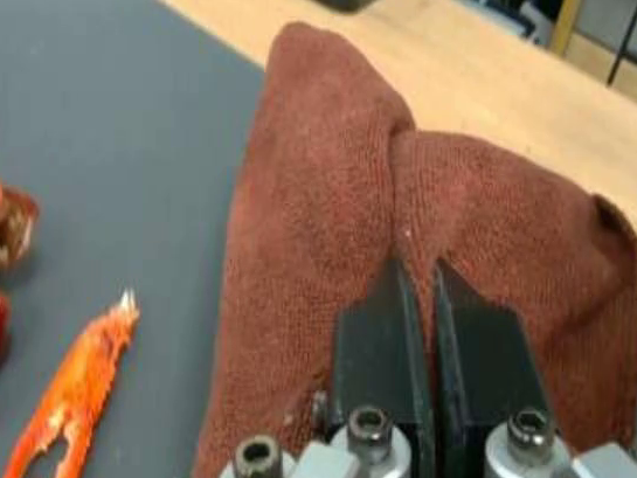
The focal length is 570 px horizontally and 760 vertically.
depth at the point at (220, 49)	38.2 centimetres.
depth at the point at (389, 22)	48.5 centimetres.
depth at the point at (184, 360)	21.4 centimetres.
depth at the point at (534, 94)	46.0 centimetres.
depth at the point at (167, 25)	39.0 centimetres.
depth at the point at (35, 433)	17.9 centimetres.
